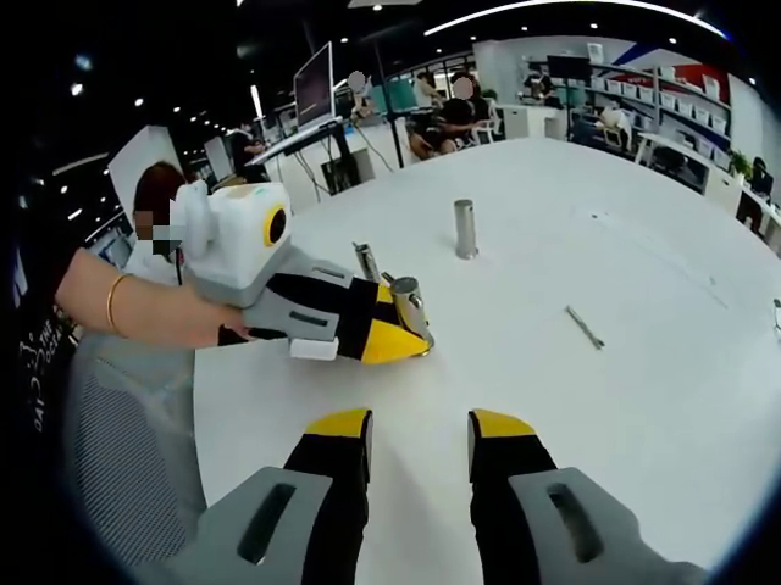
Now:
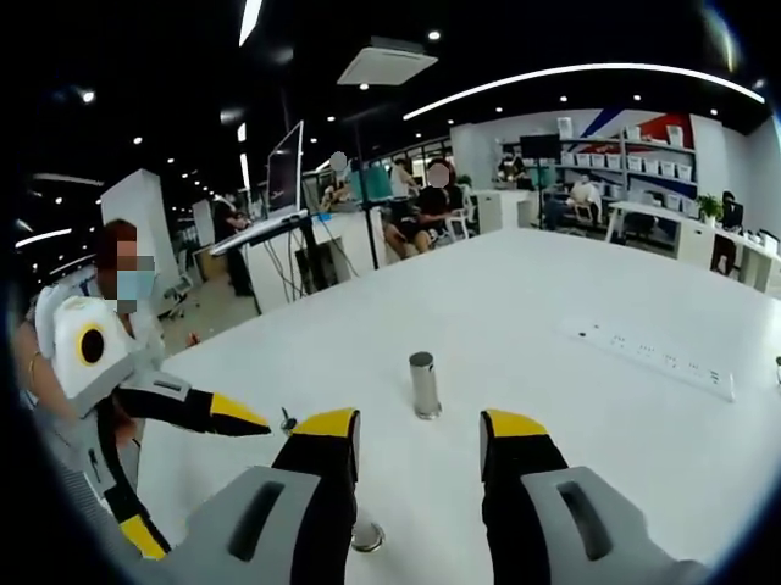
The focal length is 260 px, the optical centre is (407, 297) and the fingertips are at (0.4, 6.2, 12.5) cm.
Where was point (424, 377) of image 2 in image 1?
[465, 218]
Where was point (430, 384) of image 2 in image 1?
[469, 226]
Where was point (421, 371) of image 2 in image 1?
[463, 211]
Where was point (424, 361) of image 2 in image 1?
[465, 203]
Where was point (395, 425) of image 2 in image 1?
[438, 263]
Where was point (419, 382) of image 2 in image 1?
[460, 222]
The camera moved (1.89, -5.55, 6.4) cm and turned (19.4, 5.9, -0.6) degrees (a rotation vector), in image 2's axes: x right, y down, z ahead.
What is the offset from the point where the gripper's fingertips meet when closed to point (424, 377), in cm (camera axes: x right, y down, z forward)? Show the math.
Match in image 1: (465, 218)
Lens distortion: too large to triangulate
Depth: about 20.0 cm
Right of the camera: about 1.4 cm
Down from the camera: about 6.4 cm
From the fingertips = (right, down, depth) - fingertips = (1.4, 6.4, 20.0) - (0.4, 6.2, 12.5) = (1.0, 0.2, 7.5) cm
Would the fingertips close on that exact spot? no
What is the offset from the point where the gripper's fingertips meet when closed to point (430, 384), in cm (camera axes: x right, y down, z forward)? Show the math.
Match in image 1: (469, 226)
Lens distortion: too large to triangulate
Depth: about 20.4 cm
Right of the camera: about 1.9 cm
Down from the camera: about 7.1 cm
From the fingertips = (right, down, depth) - fingertips = (1.9, 7.1, 20.4) - (0.4, 6.2, 12.5) = (1.5, 0.9, 7.9) cm
Would the fingertips close on that exact spot? no
